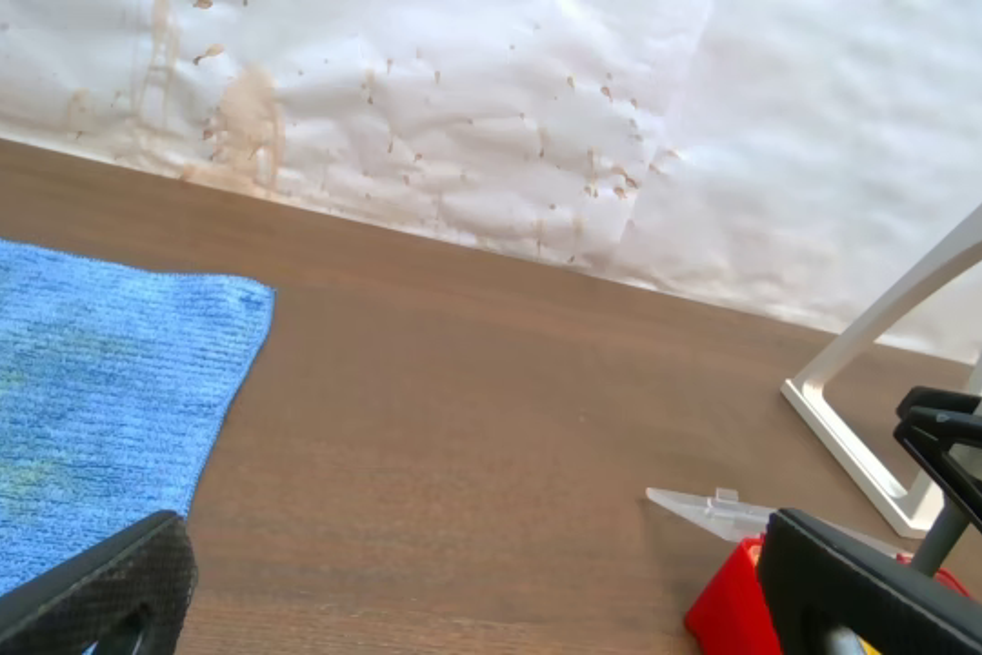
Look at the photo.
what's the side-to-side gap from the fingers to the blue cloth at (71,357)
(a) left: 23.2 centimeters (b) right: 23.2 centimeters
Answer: (a) left: 23.2 centimeters
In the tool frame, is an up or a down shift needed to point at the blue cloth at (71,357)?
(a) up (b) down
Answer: (b) down
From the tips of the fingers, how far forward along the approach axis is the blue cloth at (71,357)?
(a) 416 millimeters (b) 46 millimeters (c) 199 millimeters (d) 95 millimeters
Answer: (c) 199 millimeters
